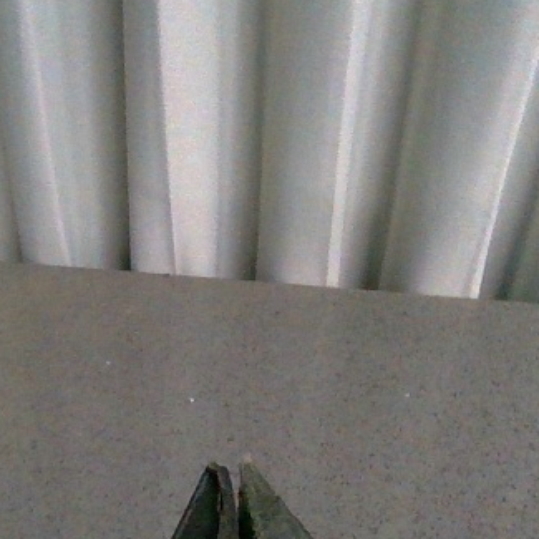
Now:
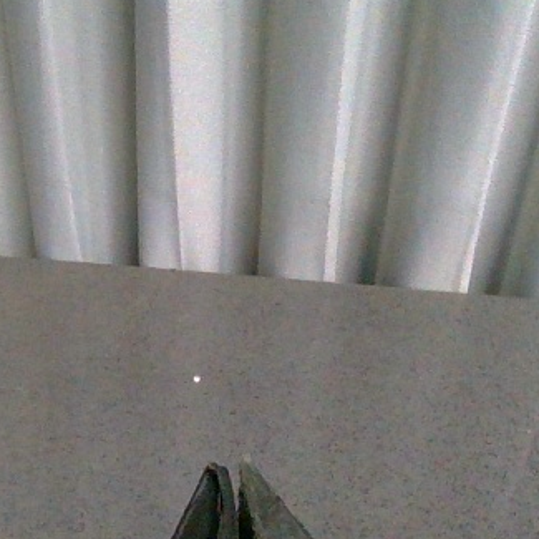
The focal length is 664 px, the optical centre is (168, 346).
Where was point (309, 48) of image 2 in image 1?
[311, 41]
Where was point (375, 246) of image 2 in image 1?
[381, 249]
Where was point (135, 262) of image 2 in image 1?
[127, 267]
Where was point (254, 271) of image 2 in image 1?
[252, 276]
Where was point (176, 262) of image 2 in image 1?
[170, 267]
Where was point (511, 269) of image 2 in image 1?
[525, 274]
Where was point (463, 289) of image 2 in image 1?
[474, 295]
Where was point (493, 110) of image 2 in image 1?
[509, 106]
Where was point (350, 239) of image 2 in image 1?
[354, 242]
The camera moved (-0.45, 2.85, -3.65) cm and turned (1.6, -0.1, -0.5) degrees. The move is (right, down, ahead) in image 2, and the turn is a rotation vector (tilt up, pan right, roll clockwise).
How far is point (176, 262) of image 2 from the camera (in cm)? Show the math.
Match in image 1: (170, 267)
Lens distortion: small
Corrected for the turn = (170, 267) rotated by (-1.6, 0.1, 0.5) degrees = (172, 286)
Parallax in y = 286 − 262 = 24 px
Pixels from centre = 286 − 346 = -60 px
Depth = (focal length × move down − pixels from centre × move ahead) / parallax = (664 × 2.85 − (-60) × (-3.65)) / 24 = (1892.4 − 219) / 24 = 1673.4 / 24 = 69.7 cm
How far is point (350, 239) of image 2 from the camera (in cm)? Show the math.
Match in image 1: (354, 242)
Lens distortion: small
Corrected for the turn = (354, 242) rotated by (-1.6, 0.1, 0.5) degrees = (355, 262)
Parallax in y = 262 − 239 = 23 px
Pixels from centre = 262 − 346 = -84 px
Depth = (focal length × move down − pixels from centre × move ahead) / parallax = (664 × 2.85 − (-84) × (-3.65)) / 23 = (1892.4 − 306.6) / 23 = 1585.8 / 23 = 68.9 cm
